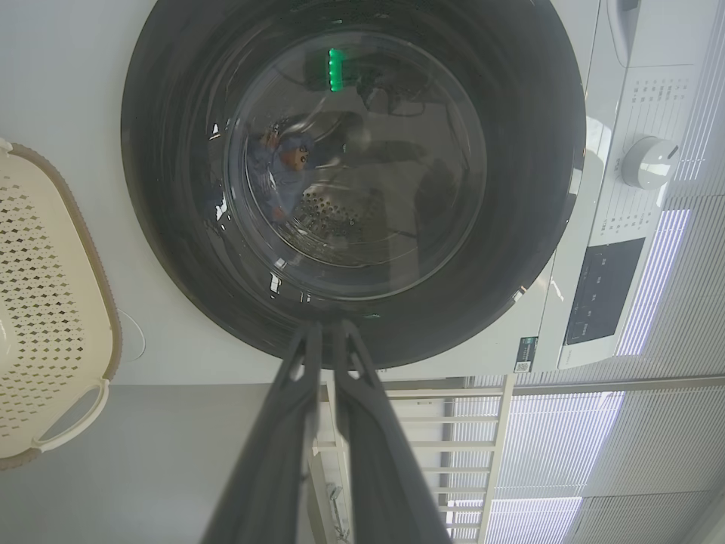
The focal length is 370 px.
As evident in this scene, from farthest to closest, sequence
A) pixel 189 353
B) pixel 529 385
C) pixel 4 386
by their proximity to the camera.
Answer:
pixel 529 385 → pixel 189 353 → pixel 4 386

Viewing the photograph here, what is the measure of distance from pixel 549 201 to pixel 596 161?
0.266 ft

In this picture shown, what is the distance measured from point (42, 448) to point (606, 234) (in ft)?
2.185

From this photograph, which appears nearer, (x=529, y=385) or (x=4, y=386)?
(x=4, y=386)

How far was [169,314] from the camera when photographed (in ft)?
1.658

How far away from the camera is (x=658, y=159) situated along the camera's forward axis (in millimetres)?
412

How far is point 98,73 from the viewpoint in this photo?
0.369 m

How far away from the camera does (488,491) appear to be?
5.750 feet

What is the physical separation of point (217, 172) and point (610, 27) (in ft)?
1.394

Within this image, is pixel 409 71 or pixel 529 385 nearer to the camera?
pixel 409 71

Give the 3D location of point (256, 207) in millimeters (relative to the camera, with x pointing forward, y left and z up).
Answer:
(461, 134, 81)

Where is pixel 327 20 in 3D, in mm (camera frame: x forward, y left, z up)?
(361, 34, 242)

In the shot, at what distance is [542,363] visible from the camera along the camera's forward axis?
54.6 cm

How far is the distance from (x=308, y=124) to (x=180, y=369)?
1.350ft

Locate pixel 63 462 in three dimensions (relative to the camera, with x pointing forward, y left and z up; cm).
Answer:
(50.5, 45.6, -29.0)

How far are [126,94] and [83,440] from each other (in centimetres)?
54.0

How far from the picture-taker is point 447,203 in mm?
450

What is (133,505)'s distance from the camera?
2.128ft

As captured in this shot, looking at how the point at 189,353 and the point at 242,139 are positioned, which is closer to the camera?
the point at 242,139

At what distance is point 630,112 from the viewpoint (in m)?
0.404

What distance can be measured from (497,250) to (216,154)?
33.6cm

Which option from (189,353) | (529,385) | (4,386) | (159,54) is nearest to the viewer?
(159,54)

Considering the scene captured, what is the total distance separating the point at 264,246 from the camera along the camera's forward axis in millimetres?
474
